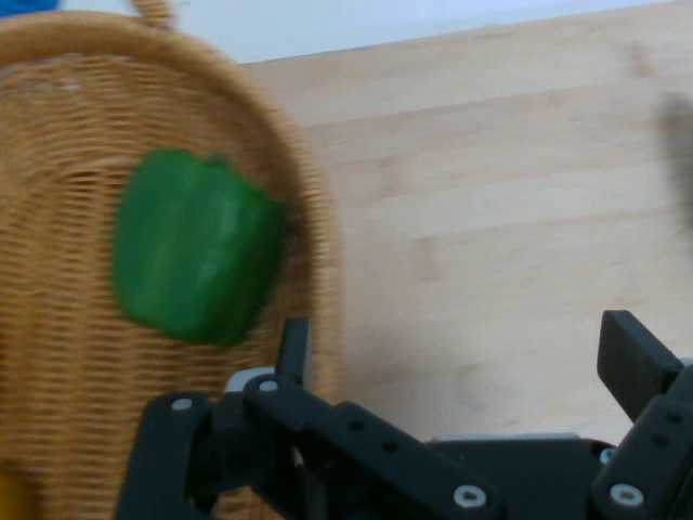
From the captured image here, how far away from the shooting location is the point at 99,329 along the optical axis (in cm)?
32.2

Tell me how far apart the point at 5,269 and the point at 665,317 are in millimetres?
322

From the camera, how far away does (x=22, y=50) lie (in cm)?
31.6

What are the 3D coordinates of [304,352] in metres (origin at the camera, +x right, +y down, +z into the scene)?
(-0.010, 0.022, 0.157)

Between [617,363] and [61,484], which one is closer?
[617,363]

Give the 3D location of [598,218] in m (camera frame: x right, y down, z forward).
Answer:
(0.124, -0.020, 0.326)

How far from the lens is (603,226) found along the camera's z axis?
0.325 metres

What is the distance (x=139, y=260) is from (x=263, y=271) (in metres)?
0.054

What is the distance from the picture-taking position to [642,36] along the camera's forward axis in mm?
352

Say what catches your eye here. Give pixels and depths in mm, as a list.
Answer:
- green bell pepper (195,247): 267 mm
- wooden cutting board (498,206): 333 mm

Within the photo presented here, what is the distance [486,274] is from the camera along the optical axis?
0.324m

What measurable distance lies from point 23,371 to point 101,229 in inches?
3.07

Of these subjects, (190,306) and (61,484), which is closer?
(190,306)

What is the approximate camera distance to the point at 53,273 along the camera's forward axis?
33.1 cm

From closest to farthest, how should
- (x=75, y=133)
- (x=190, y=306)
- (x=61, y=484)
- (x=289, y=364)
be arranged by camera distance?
(x=289, y=364) → (x=190, y=306) → (x=61, y=484) → (x=75, y=133)

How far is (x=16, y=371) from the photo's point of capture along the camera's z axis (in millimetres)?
320

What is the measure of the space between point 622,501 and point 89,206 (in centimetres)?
30.7

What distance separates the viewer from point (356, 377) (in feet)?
1.033
